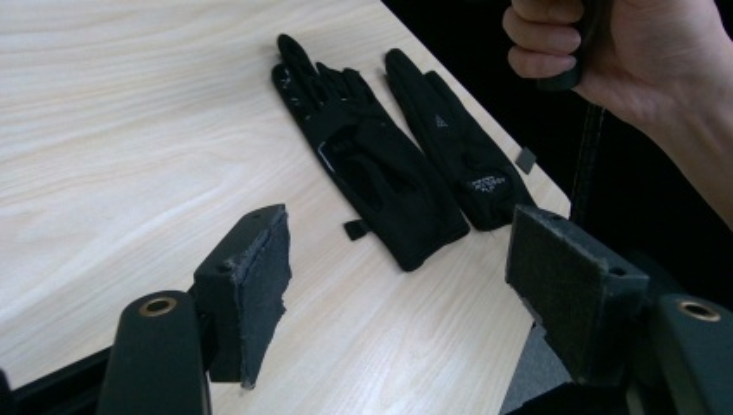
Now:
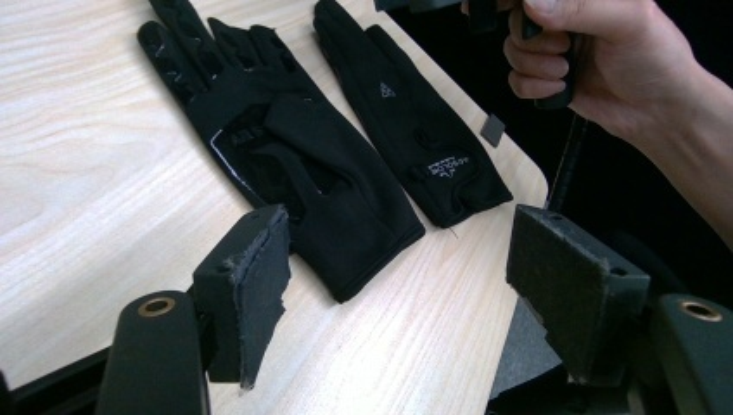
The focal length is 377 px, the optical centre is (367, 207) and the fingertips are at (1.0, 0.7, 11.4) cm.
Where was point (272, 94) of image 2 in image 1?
[358, 118]
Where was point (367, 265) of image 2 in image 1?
[427, 245]
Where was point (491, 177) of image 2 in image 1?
[523, 195]
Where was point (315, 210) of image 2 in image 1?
[389, 203]
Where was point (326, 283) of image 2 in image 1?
[396, 257]
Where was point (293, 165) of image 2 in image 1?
[373, 170]
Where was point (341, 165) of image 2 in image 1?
[407, 173]
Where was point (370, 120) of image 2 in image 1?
[428, 142]
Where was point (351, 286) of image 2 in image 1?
[416, 258]
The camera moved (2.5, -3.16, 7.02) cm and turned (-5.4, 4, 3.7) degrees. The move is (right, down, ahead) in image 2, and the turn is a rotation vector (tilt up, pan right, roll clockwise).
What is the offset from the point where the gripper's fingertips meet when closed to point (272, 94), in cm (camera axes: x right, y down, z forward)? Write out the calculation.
Match in image 1: (358, 118)
Lens distortion: small
Corrected for the turn = (358, 118) rotated by (5.4, -4, -3.7) degrees = (324, 81)
Shift in x = 324 - 272 = 52 px
Pixels from centre = 324 - 367 = -43 px
Depth = (focal length * move right - pixels from centre * move ahead) / shift = (377 * 2.5 - (-43) * 7.02) / 52 = (942.5 - (-301.86)) / 52 = 1244.36 / 52 = 23.9 cm
Right of the camera = (x - centre x) * depth / focal length = (272 - 367) * 23.9 / 377 = -6.0 cm
Down from the camera = (y - centre y) * depth / focal length = (94 - 207) * 23.9 / 377 = -7.2 cm
Offset = (right, down, depth) - fingertips = (-6.0, -7.2, 23.9) - (1.0, 0.7, 11.4) = (-7.0, -7.9, 12.5) cm
Would the fingertips close on that exact spot? no
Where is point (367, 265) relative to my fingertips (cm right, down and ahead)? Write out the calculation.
Match in image 1: (427, 245)
Lens distortion: small
Corrected for the turn = (427, 245) rotated by (5.4, -4, -3.7) degrees = (401, 206)
Shift in y = 206 - 265 = -59 px
Pixels from centre = 206 - 207 = -1 px
Depth = (focal length * move down - pixels from centre * move ahead) / shift = (377 * (-3.16) - (-1) * 7.02) / (-59) = (-1191.32 - (-7.02)) / (-59) = -1184.3 / (-59) = 20.1 cm
Right of the camera = (x - centre x) * depth / focal length = (367 - 367) * 20.1 / 377 = 0.0 cm
Down from the camera = (y - centre y) * depth / focal length = (265 - 207) * 20.1 / 377 = 3.1 cm
Offset = (right, down, depth) - fingertips = (0.0, 3.1, 20.1) - (1.0, 0.7, 11.4) = (-1.0, 2.4, 8.7) cm
Would the fingertips close on that exact spot? no
